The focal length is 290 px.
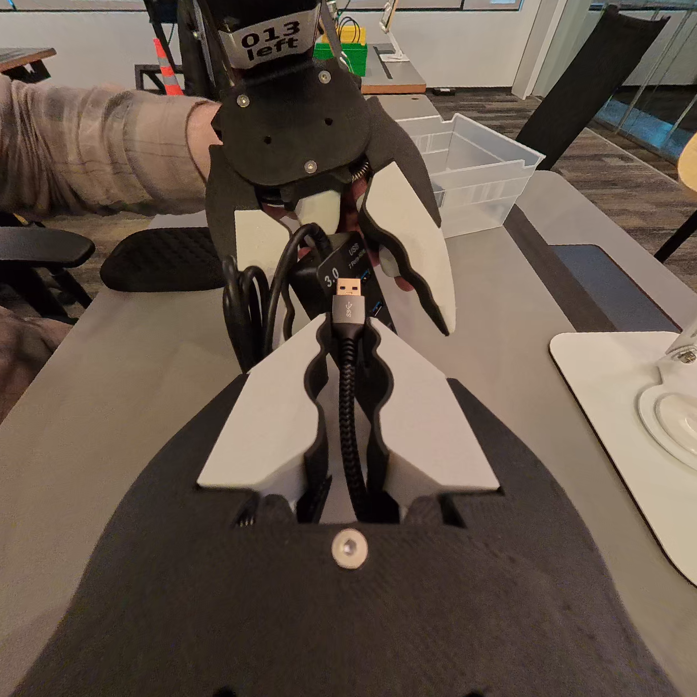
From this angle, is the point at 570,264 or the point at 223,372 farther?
the point at 570,264

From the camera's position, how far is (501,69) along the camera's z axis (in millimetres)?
3914

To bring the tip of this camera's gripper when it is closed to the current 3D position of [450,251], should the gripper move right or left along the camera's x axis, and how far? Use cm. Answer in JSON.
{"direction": "right", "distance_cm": 15.0}

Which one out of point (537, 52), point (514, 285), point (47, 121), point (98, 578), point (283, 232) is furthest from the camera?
point (537, 52)

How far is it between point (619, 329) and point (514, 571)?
1.333 ft

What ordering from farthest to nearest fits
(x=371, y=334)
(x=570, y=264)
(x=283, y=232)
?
(x=570, y=264) > (x=283, y=232) > (x=371, y=334)

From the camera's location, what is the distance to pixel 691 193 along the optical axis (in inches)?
87.89

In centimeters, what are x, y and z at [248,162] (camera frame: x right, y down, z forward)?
(-4.8, -8.9, 14.0)

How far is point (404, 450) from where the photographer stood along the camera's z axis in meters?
0.071

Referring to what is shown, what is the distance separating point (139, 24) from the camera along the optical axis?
10.970ft

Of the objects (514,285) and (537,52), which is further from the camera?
(537,52)

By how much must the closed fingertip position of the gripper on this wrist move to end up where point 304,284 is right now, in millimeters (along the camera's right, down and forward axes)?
(-22, -17, -9)

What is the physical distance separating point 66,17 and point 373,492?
5.837m

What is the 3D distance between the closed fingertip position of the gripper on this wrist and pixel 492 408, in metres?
0.193

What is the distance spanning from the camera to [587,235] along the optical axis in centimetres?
45.4

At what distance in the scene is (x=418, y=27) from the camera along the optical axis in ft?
11.653

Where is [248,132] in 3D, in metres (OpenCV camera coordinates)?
(-0.048, -0.103, 0.139)

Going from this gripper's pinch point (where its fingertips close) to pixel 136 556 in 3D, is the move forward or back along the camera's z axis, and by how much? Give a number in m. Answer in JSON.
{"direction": "back", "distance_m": 0.101}

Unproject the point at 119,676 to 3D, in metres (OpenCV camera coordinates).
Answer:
(-0.029, 0.042, 0.037)

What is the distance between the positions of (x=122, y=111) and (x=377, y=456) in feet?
1.046

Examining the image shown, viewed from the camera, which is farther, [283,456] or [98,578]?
[283,456]

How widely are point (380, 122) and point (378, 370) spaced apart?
0.130 meters

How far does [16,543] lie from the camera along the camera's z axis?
0.678ft

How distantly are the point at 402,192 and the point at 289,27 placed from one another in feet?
0.250

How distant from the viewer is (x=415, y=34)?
11.808 feet

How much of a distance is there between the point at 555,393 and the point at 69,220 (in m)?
2.857

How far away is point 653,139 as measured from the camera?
2.847 m
